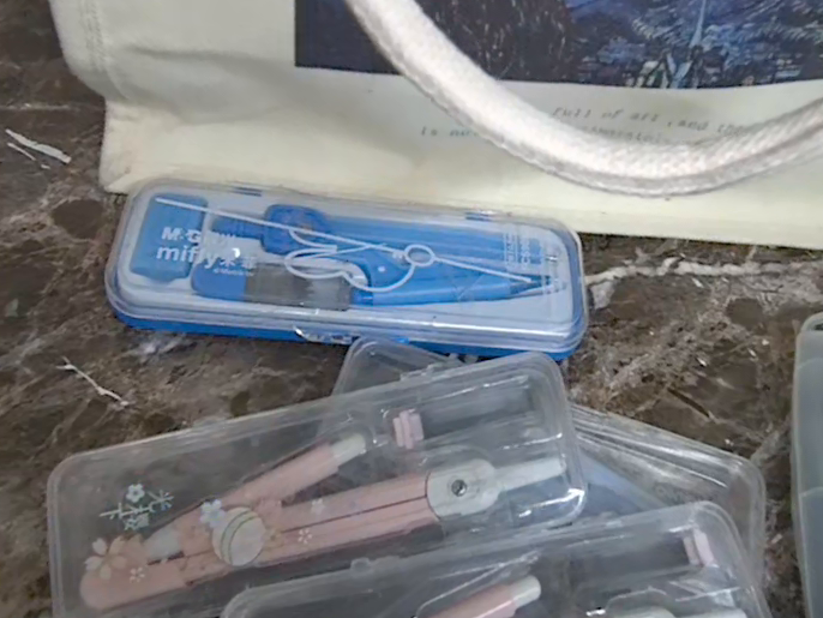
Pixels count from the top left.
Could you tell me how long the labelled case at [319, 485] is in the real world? The estimated length of the labelled case at [319, 485] is 13.7 cm.
